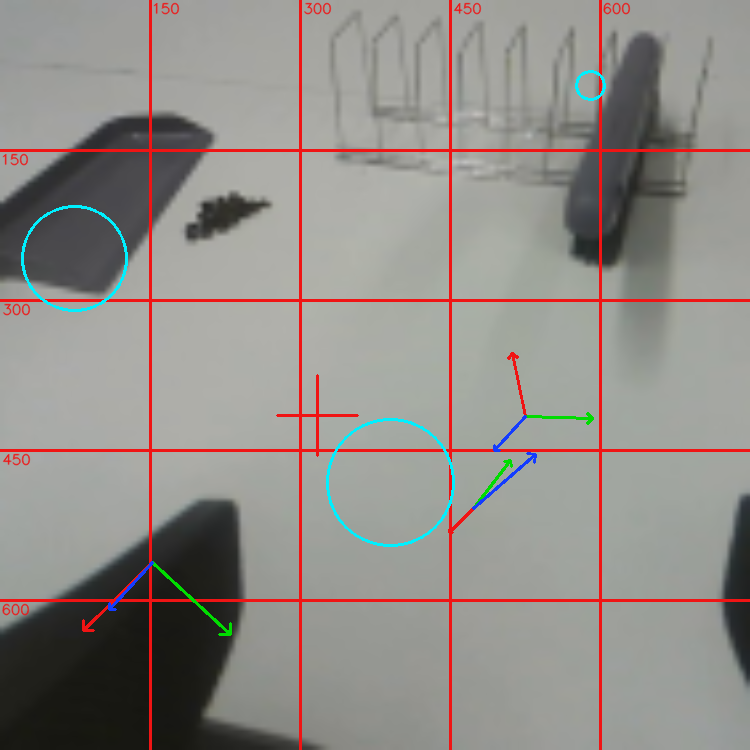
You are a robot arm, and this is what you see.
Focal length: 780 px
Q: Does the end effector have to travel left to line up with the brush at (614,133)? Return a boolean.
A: false
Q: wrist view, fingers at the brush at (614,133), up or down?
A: up
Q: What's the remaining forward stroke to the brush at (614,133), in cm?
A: 40.7cm
